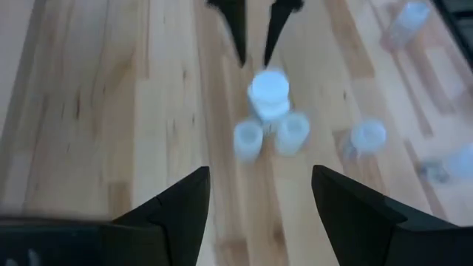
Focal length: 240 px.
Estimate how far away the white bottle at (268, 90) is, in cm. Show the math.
True size ≈ 6.1 cm
Edges: (263, 71), (277, 124)
Size in pixels = √((277 - 263)² + (124 - 71)²) = 55 px
Depth = focal length · true size / size in pixels = 240 · 6.1 / 55 = 26.6 cm
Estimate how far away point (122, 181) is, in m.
0.296
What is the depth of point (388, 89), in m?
0.340
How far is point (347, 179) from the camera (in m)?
0.090
